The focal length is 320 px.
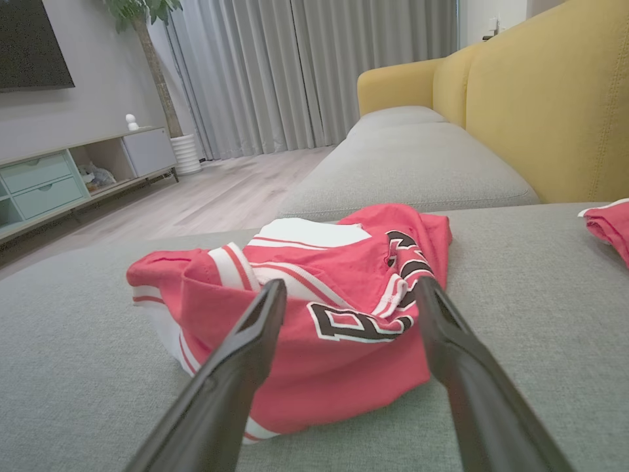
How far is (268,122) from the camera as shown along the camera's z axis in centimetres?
390.3

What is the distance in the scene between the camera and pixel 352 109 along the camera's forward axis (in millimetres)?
3644

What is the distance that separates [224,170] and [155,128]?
672 mm

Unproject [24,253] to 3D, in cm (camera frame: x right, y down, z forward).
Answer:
(-167.6, 10.3, 197.0)

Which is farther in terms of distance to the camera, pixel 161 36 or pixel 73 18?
pixel 161 36

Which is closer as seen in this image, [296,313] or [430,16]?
[296,313]

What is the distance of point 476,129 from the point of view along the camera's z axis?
4.158 ft

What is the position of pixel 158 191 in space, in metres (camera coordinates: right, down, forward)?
(-1.356, -0.385, 2.985)

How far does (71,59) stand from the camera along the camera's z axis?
2662mm

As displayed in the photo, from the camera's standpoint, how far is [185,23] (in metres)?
3.688

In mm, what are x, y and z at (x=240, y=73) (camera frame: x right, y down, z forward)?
(-797, -1780, 3755)

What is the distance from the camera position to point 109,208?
8.677 feet

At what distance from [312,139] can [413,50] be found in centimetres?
139.0

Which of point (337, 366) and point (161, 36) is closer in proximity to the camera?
point (337, 366)

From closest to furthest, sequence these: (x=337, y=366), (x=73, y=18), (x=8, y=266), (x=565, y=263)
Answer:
(x=337, y=366), (x=565, y=263), (x=8, y=266), (x=73, y=18)

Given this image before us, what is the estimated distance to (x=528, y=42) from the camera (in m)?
0.761

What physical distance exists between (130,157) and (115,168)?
0.172 m

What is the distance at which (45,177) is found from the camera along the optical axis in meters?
2.048

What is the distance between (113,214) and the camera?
2.468m

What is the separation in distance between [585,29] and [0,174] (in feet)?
8.143

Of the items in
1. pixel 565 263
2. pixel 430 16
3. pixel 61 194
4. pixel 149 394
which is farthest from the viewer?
pixel 430 16

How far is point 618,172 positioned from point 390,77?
247.1 cm

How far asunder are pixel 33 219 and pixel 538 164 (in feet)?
7.998
